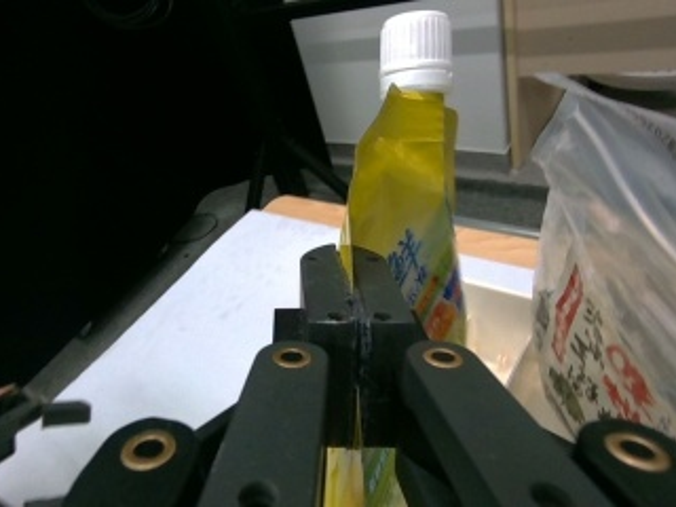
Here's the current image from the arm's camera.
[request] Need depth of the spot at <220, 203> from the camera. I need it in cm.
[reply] It's 177.4 cm away.
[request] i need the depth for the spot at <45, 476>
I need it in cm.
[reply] Roughly 43.7 cm.
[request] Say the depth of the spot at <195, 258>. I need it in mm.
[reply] 1667 mm.
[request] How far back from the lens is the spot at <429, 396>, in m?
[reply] Somewhere near 0.064 m.
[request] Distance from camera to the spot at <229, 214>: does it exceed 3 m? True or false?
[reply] false
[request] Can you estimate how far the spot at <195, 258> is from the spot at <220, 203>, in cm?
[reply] About 25.0 cm.
